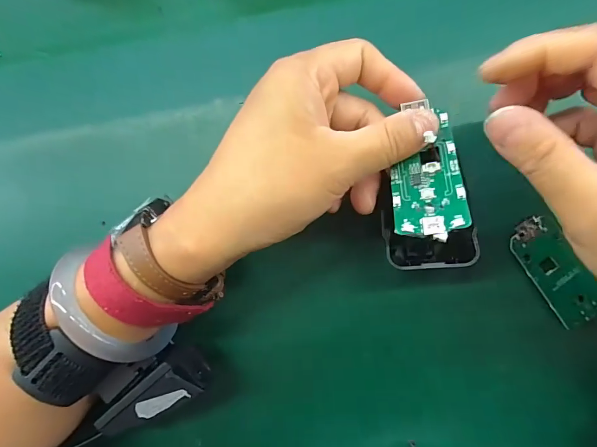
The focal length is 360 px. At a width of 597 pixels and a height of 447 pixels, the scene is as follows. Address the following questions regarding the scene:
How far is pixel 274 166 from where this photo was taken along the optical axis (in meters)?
0.139

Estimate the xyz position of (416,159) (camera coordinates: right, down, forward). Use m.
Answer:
(0.056, -0.030, 0.170)

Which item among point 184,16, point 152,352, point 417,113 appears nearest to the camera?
point 417,113

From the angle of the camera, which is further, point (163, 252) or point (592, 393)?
point (592, 393)

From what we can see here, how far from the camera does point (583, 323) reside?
0.200m

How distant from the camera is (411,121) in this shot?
158 millimetres

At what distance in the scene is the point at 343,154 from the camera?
145mm

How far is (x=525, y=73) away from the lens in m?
0.141

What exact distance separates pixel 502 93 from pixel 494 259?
0.105 m

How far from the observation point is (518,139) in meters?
0.145

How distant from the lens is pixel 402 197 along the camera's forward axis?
0.550 feet

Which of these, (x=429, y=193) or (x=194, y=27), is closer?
(x=429, y=193)

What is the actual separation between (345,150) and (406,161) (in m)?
0.042

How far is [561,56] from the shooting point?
130 mm

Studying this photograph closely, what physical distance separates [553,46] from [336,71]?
0.265 feet

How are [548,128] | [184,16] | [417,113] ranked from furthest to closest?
[184,16] > [417,113] > [548,128]

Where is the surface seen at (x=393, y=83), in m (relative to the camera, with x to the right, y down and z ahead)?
(0.045, -0.066, 0.170)

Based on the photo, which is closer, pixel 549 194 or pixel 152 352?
pixel 549 194

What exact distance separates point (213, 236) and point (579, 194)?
0.140 m

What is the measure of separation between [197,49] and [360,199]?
0.183m

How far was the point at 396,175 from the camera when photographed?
0.559 feet

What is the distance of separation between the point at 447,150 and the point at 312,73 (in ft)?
0.234

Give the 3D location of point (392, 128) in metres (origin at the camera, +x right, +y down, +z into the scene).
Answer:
(0.041, -0.041, 0.155)
